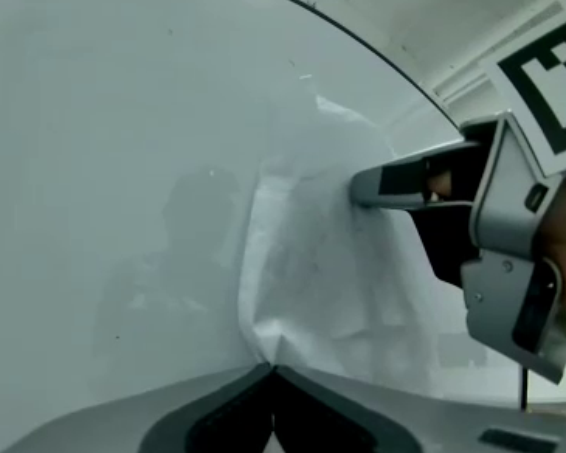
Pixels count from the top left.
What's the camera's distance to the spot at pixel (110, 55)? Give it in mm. Around 132 millimeters.
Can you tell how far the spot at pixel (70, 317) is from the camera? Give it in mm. 76 millimeters.
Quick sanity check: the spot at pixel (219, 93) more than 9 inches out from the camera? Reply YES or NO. NO.
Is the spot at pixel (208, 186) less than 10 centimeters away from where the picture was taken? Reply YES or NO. NO.
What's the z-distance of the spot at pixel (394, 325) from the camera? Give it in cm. Roughly 17.3 centimeters.
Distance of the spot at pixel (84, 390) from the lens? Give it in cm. Approximately 6.7 centimeters.
